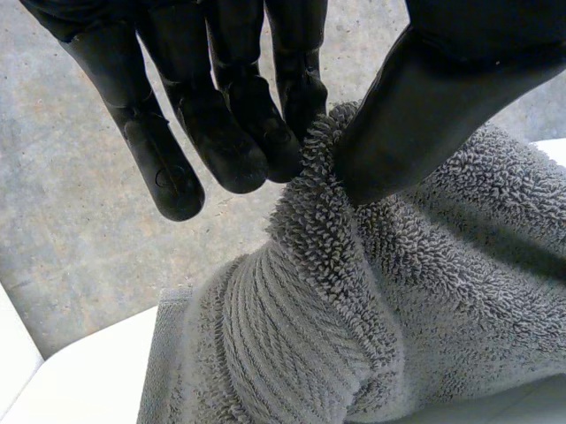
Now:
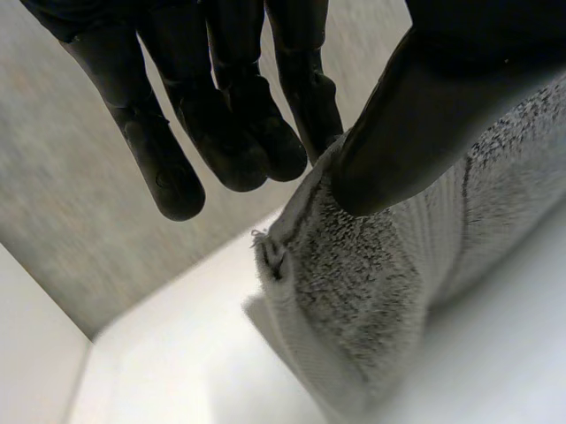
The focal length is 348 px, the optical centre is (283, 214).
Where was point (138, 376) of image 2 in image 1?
[66, 411]
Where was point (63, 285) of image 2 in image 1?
[31, 299]
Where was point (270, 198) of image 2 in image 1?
[252, 247]
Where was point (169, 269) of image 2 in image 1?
[138, 301]
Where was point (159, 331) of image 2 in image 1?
[105, 365]
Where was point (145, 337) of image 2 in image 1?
[90, 369]
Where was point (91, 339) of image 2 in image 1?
[45, 359]
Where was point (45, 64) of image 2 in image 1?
[64, 93]
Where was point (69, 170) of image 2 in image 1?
[63, 190]
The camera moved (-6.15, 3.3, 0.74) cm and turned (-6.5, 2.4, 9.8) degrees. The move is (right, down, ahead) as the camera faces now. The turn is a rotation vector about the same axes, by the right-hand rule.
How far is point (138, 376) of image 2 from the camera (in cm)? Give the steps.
In image 1: (66, 411)
Lens distortion: small
Corrected for the turn = (66, 411) rotated by (6.5, -2.4, -9.8) degrees = (92, 399)
Parallax in x = 92 - 138 = -46 px
Pixels from centre = 92 - 283 = -191 px
Depth = (focal length × move right - pixels from centre × move ahead) / parallax = (348 × (-6.15) - (-191) × 0.74) / (-46) = (-2140.2 - (-141.34)) / (-46) = -1998.86 / (-46) = 43.5 cm
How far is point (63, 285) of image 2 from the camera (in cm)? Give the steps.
In image 1: (31, 299)
Lens distortion: small
Corrected for the turn = (31, 299) rotated by (6.5, -2.4, -9.8) degrees = (31, 303)
Parallax in x = 31 - 63 = -32 px
Pixels from centre = 31 - 283 = -252 px
Depth = (focal length × move right - pixels from centre × move ahead) / parallax = (348 × (-6.15) - (-252) × 0.74) / (-32) = (-2140.2 - (-186.48)) / (-32) = -1953.72 / (-32) = 61.1 cm
